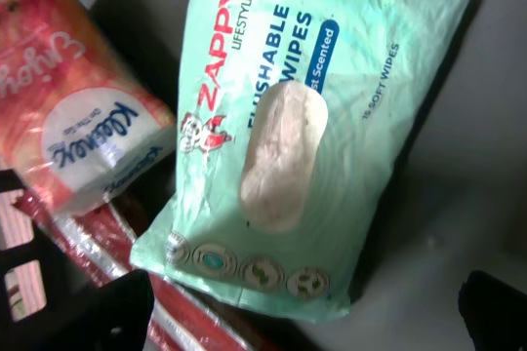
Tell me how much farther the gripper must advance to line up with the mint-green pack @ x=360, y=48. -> 23 mm
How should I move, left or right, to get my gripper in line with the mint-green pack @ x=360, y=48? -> right
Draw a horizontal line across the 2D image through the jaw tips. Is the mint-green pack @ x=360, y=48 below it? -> no
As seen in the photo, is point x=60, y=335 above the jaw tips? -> no
